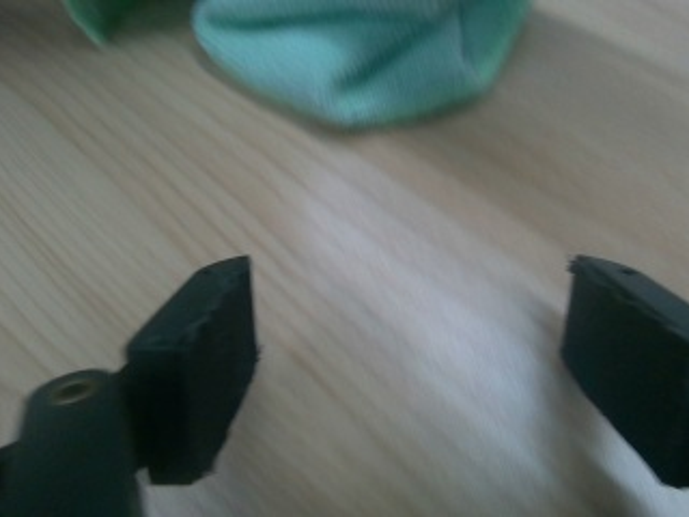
the depth at the cloth at (354, 52)? I need it in centimeters. 15.0 cm.
Is it the spot at (416, 210) or the spot at (46, 188) that's farther from the camera? The spot at (46, 188).
is the spot at (39, 108) nearer to camera compared to the spot at (349, 446) No.
For my depth test, please say which of the spot at (358, 468) and the spot at (519, 203) is the farther object. The spot at (519, 203).
What's the z-distance of the spot at (550, 403) from the camera? I need it in centimeters. 10.0 cm.
How far does the spot at (519, 203) sit from the cloth at (354, 52)? I need it in centimeters. 7.3 cm.
